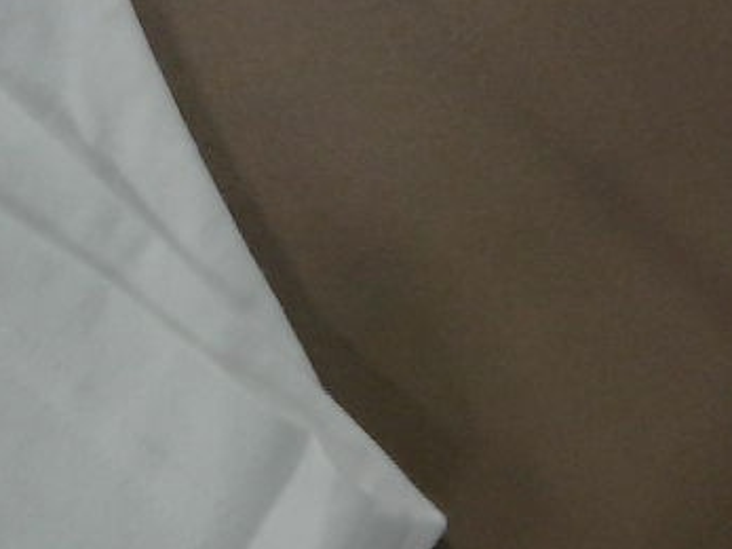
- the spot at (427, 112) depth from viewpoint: 0.168 m
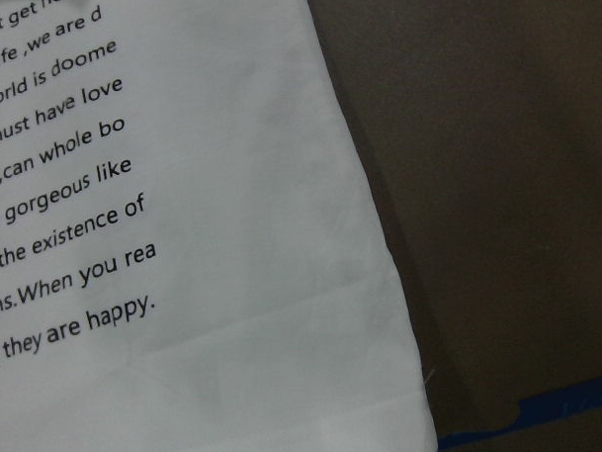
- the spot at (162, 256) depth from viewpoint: 0.213 m
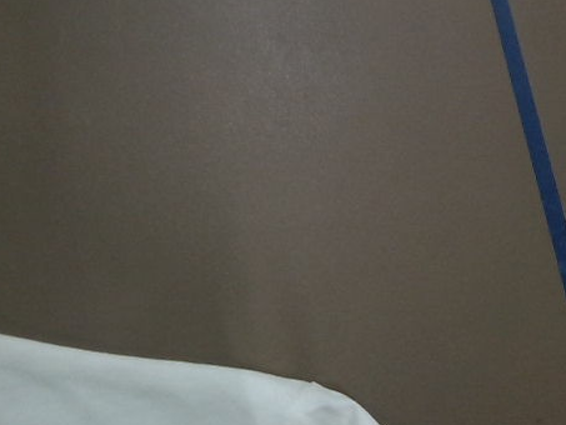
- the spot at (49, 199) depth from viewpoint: 0.252 m
